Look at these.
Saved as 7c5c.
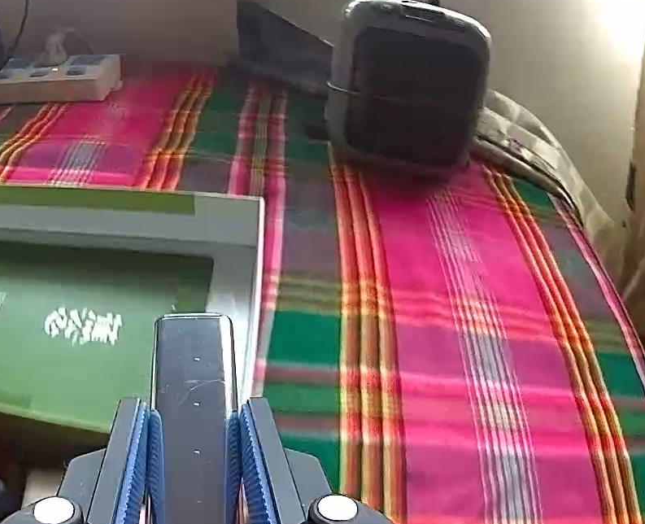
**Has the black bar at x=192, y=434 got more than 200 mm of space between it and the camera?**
No.

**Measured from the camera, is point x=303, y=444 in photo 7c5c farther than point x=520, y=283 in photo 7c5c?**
No.

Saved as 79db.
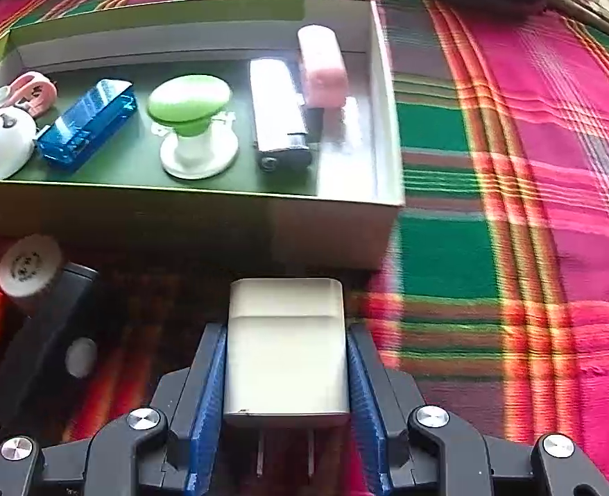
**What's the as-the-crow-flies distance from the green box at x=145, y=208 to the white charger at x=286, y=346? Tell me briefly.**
The distance is about 62 mm.

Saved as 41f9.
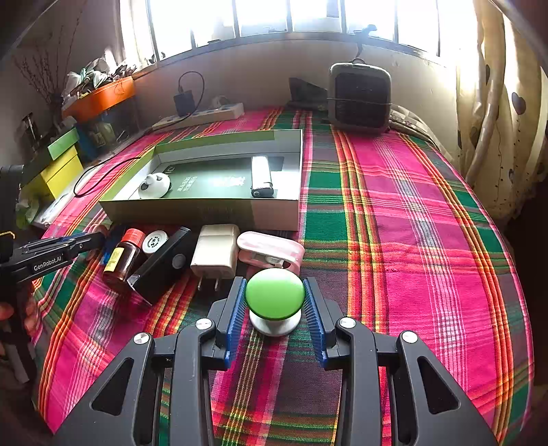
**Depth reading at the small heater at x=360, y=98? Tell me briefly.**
About 292 mm.

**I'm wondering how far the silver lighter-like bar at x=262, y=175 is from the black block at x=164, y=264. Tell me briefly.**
My estimate is 139 mm.

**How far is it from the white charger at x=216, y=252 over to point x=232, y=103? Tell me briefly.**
It comes to 534 mm.

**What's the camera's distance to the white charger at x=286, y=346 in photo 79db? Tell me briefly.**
About 109 mm.

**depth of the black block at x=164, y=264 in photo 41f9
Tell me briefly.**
Its depth is about 143 mm.

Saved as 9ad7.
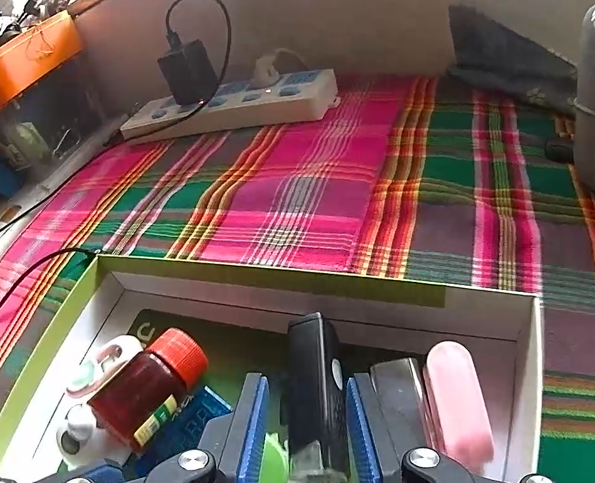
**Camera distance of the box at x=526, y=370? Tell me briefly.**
Looks like 123 mm.

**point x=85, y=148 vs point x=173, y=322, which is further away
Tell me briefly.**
Point x=85, y=148, by depth.

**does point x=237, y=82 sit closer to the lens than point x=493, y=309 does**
No.

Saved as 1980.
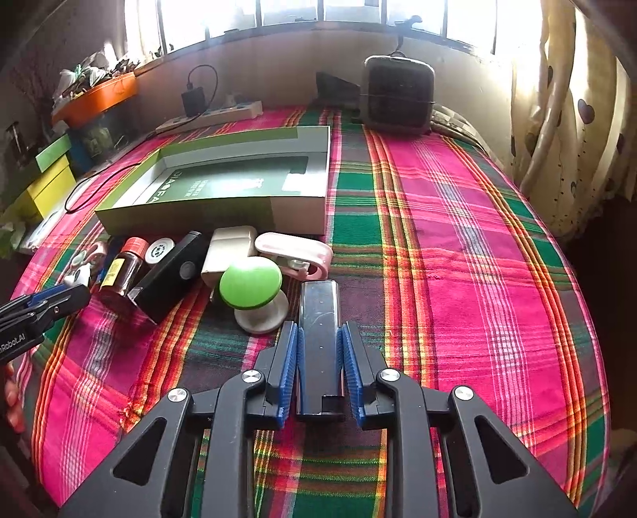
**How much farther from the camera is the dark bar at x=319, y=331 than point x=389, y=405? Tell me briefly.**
By about 51 mm.

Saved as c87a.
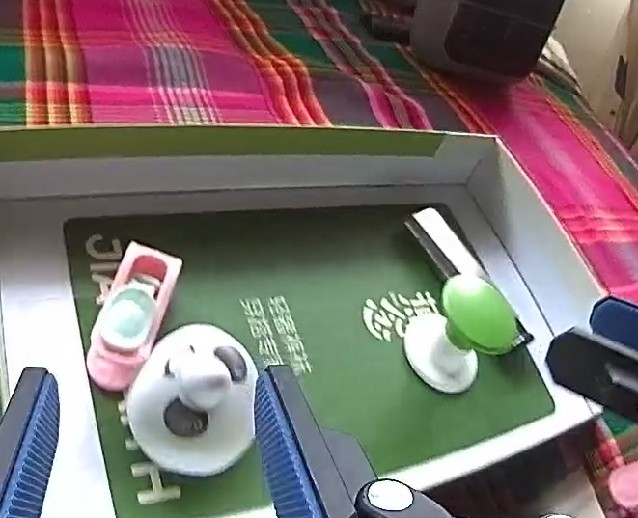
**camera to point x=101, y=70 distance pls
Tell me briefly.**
Roughly 273 mm from the viewpoint.

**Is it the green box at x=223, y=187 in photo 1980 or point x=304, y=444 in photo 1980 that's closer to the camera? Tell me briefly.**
Point x=304, y=444 in photo 1980, it seems.

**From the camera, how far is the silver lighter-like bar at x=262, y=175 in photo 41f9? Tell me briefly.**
Estimated at 227 mm.

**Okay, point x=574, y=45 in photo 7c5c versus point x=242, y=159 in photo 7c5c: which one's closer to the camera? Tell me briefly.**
Point x=242, y=159 in photo 7c5c, by the look of it.

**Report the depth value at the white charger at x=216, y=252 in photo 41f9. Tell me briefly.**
About 151 mm from the camera.

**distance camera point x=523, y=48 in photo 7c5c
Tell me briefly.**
Looks like 510 mm.

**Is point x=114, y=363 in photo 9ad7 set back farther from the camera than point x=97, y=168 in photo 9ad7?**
No.

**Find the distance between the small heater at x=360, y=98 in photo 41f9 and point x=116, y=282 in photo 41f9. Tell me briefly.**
Just about 421 mm.

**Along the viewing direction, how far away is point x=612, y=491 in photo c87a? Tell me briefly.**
The depth is 198 mm.

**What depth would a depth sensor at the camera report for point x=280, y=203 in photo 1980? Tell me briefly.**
It's 165 mm away.

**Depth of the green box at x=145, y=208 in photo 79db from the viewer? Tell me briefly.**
Depth: 127 mm.

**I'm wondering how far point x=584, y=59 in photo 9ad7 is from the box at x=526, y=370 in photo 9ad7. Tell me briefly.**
It comes to 189 mm.

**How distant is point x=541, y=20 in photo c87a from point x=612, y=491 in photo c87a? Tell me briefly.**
It's about 336 mm.

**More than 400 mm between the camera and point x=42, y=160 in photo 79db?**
No.

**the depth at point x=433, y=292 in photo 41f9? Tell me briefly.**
Somewhere near 125 mm.

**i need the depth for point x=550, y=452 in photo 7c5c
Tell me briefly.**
Looks like 225 mm.

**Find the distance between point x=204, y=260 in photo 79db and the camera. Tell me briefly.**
It's 148 mm away.

